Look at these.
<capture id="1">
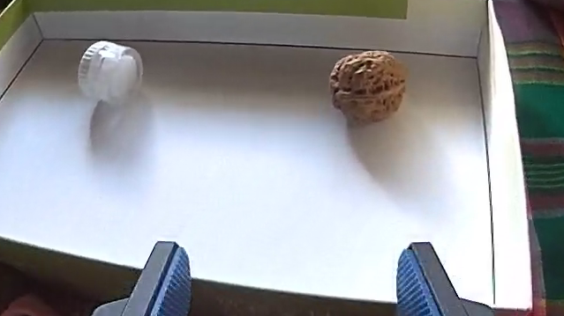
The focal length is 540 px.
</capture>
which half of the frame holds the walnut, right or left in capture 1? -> Right
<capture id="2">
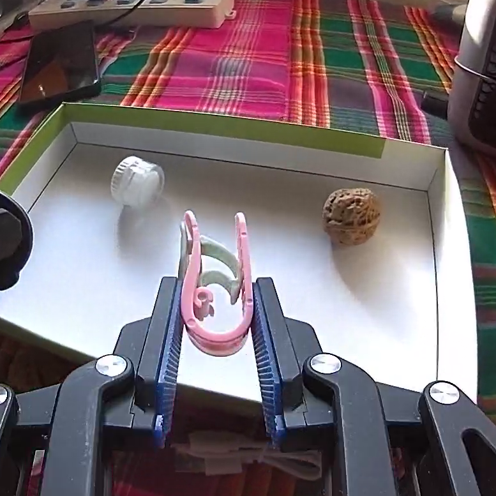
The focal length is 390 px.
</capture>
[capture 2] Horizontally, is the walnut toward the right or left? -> Right
